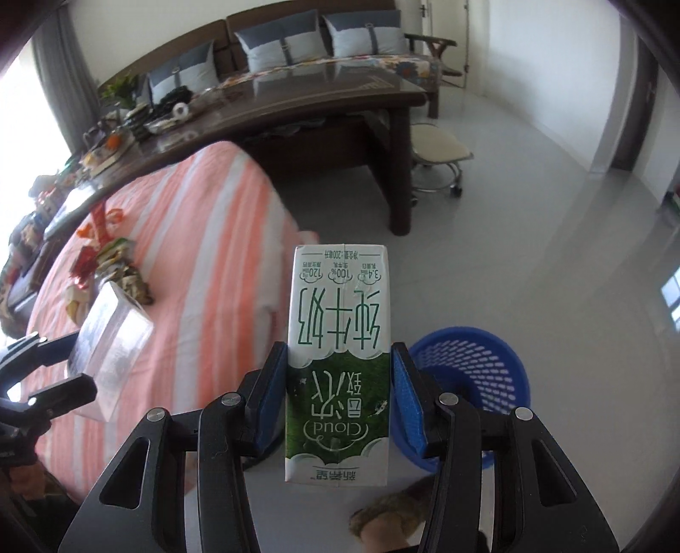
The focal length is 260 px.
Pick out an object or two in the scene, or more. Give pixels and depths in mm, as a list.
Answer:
- green-and-white milk carton (337, 361): 101 mm
- blue perforated basket (471, 374): 496 mm

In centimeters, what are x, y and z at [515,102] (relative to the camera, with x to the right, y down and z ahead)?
(158.0, -159.1, 150.6)

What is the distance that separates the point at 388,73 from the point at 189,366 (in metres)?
0.898

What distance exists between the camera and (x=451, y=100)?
1.743 m

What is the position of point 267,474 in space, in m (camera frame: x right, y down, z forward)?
(-0.175, 0.483, 0.513)

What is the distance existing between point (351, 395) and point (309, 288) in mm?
48

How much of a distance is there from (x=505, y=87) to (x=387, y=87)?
85.33 inches

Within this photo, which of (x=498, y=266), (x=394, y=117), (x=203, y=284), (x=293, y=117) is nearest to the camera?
(x=203, y=284)

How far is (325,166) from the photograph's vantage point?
3.018ft

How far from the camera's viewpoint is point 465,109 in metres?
1.600

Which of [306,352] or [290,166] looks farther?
[290,166]

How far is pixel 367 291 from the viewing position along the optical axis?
0.366 ft

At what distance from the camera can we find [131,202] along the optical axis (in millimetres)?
408

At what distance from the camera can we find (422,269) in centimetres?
78.4

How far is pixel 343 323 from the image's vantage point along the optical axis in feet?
0.348

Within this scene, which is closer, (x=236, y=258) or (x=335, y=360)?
(x=335, y=360)

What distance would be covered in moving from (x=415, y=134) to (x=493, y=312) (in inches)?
27.48

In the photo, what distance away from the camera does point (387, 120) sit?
57.4 cm
